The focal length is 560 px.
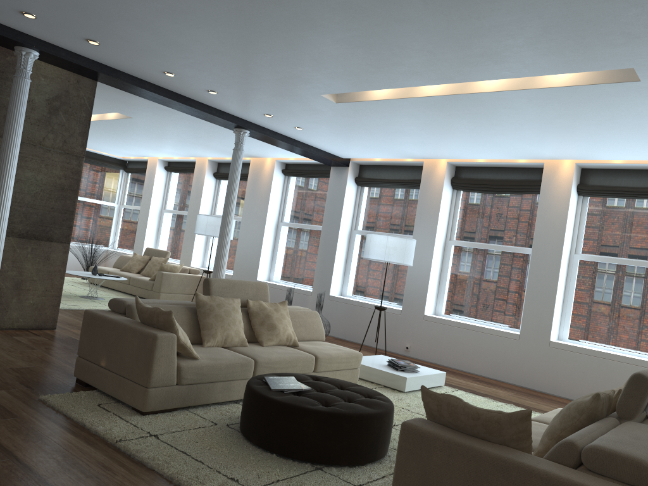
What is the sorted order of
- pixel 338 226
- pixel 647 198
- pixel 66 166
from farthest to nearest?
1. pixel 338 226
2. pixel 647 198
3. pixel 66 166

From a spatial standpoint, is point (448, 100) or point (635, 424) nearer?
point (635, 424)

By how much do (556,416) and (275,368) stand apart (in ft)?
7.96

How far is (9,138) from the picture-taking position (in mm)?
5572

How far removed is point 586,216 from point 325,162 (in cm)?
418

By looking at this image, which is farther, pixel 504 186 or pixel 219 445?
pixel 504 186

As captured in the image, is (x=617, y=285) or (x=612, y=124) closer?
(x=612, y=124)

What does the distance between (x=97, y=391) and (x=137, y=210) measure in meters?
10.4

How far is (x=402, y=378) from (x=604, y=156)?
3.63 m

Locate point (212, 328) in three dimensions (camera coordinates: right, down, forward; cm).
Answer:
(-95, 72, 477)

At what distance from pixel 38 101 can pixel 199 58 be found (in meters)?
1.98

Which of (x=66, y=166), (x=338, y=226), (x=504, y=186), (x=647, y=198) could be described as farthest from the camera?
(x=338, y=226)

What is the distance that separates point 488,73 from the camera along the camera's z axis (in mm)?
4633

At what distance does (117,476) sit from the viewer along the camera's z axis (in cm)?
290

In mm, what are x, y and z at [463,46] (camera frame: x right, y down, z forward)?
(1040, -1464, 4182)

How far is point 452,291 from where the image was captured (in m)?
8.51

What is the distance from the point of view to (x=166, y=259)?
11.1 metres

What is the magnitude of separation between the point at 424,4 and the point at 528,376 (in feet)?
17.6

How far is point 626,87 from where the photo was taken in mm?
4476

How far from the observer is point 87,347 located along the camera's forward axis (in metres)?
4.37

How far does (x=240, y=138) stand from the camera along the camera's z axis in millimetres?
7888

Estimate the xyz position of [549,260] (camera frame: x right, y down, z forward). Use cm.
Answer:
(296, 23, 735)

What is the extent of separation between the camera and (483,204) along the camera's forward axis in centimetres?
841
